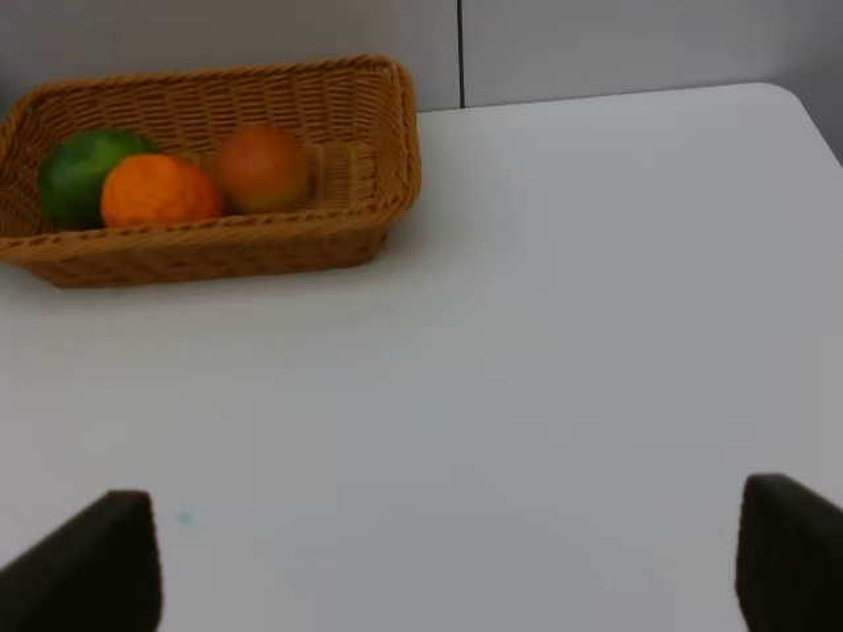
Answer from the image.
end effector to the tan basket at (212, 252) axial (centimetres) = 38.7
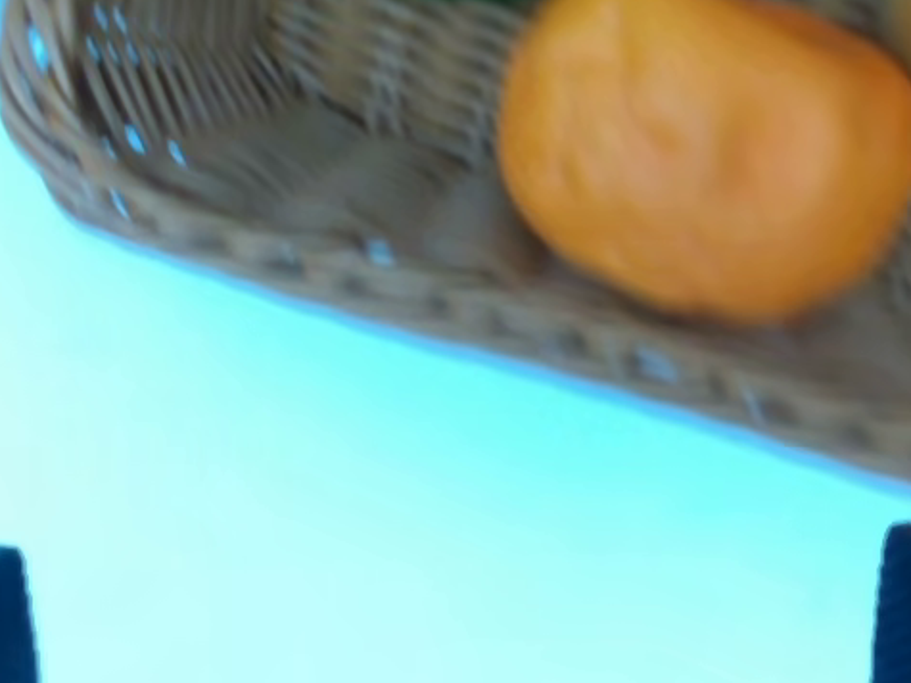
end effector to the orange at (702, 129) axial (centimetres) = 9.0
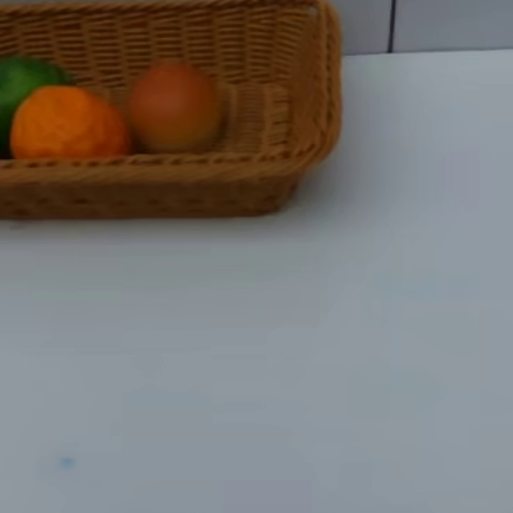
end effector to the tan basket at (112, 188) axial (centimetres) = 39.9
